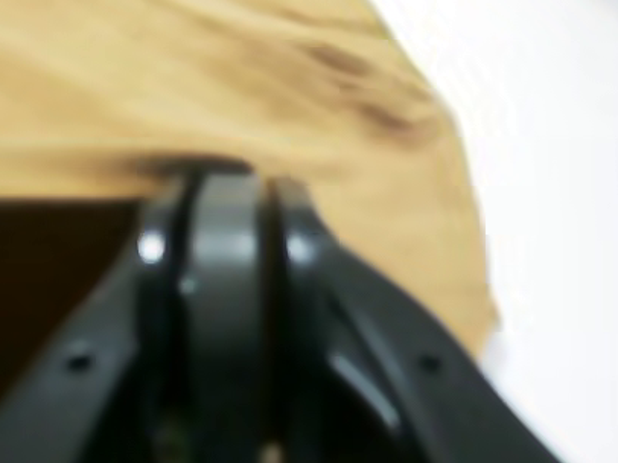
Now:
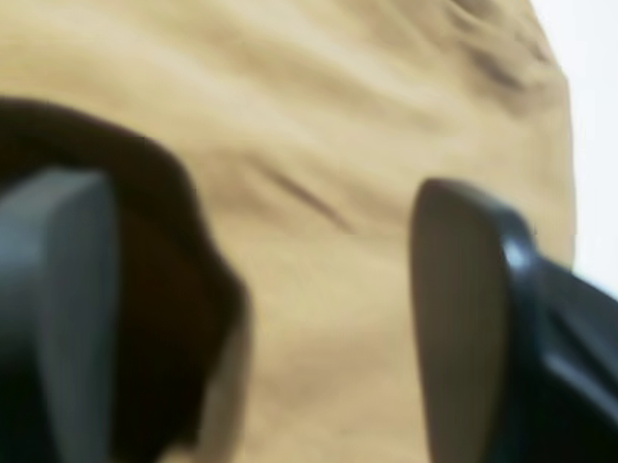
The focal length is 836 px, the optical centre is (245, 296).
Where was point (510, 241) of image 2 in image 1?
[296, 235]
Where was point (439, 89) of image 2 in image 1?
[337, 142]
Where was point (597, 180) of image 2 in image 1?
[500, 189]
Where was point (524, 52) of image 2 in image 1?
[405, 96]
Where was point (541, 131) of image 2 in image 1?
[435, 157]
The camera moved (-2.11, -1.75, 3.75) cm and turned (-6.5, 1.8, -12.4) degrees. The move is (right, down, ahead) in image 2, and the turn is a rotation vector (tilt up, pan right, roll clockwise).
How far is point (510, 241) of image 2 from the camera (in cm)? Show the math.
In image 1: (296, 235)
Lens distortion: small
Without the rotation = (296, 235) rotated by (6.5, -1.8, 12.4) degrees = (293, 149)
Disparity in x = 293 - 510 = -217 px
Pixels from centre = 293 - 245 = 48 px
Depth = (focal length · move right - pixels from centre · move ahead) / disparity = (836 · (-2.11) - 48 · 3.75) / (-217) = (-1763.96 - 180) / (-217) = -1943.96 / (-217) = 9.0 cm
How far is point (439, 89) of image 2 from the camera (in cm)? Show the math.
In image 1: (337, 142)
Lens distortion: small
Without the rotation = (337, 142) rotated by (6.5, -1.8, 12.4) degrees = (355, 64)
Disparity in x = 355 - 439 = -84 px
Pixels from centre = 355 - 245 = 110 px
Depth = (focal length · move right - pixels from centre · move ahead) / disparity = (836 · (-2.11) - 110 · 3.75) / (-84) = (-1763.96 - 412.5) / (-84) = -2176.46 / (-84) = 25.9 cm
